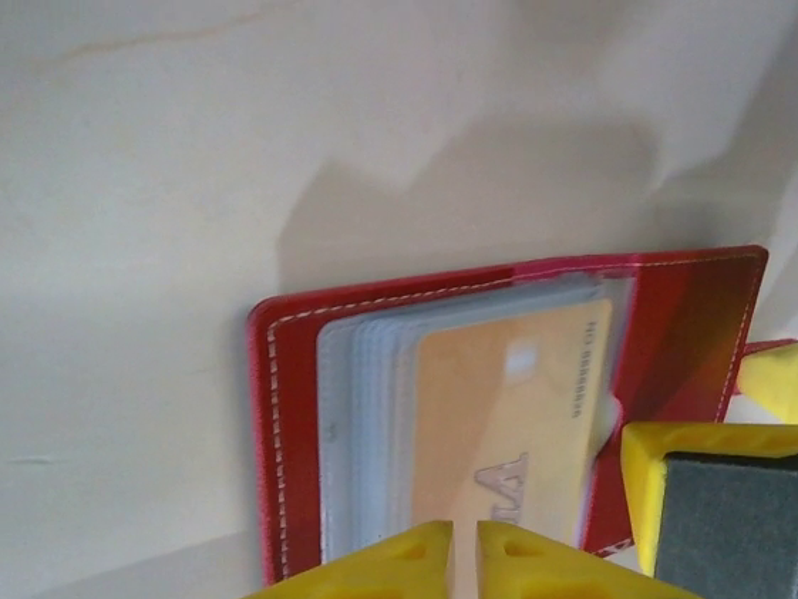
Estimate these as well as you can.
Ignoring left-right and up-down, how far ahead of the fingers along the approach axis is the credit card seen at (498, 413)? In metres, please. About 0.033m.
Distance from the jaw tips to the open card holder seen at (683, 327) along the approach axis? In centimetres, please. About 8.4cm.
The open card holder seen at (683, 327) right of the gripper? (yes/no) Yes.
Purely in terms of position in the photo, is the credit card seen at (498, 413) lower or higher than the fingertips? Higher.
